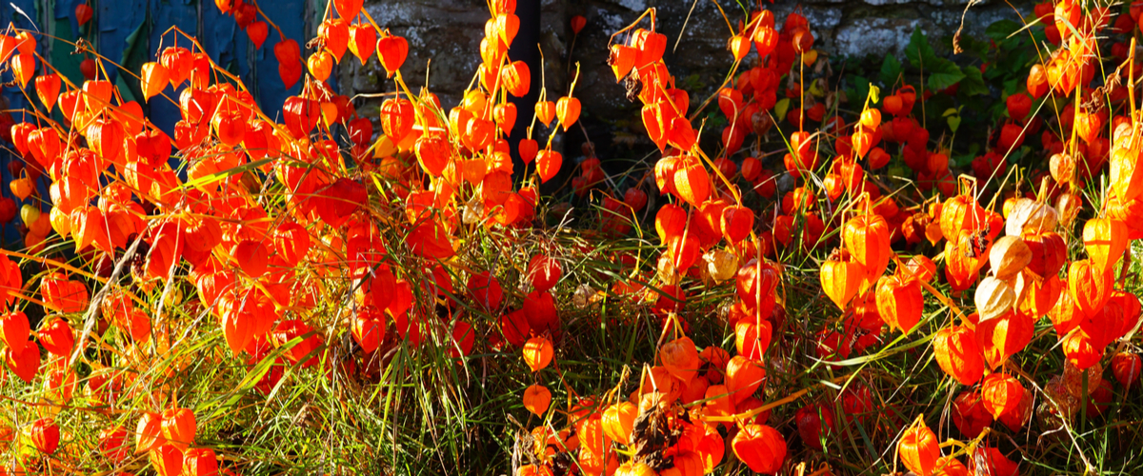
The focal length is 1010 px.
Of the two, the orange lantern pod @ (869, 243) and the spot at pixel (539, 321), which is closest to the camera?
The orange lantern pod @ (869, 243)
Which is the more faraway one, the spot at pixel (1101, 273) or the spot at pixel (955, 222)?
The spot at pixel (955, 222)
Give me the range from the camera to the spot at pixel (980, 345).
0.871 m
